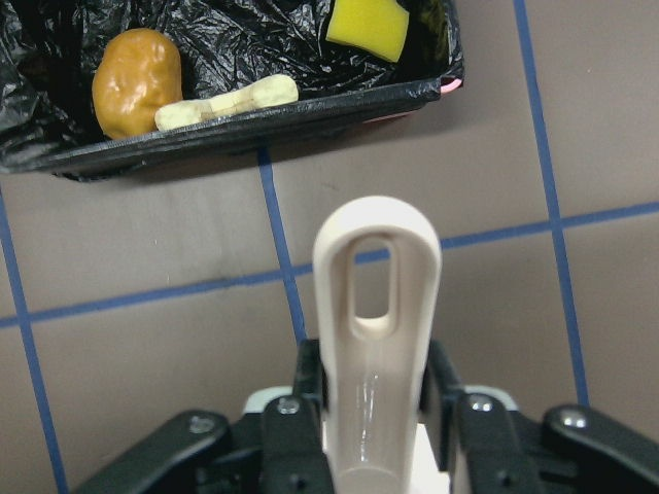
Query: The point at (394, 336) and the point at (538, 46): which one is nearer to the camera?
Result: the point at (394, 336)
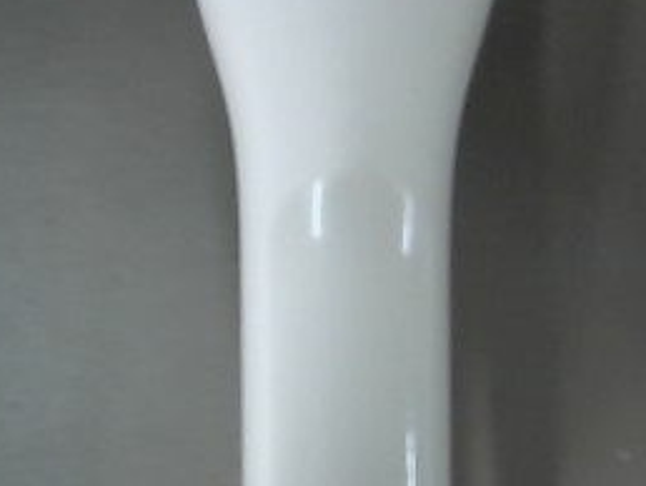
Query: The point at (374, 324) and the point at (209, 314): which one is nearer to the camera?
Result: the point at (374, 324)
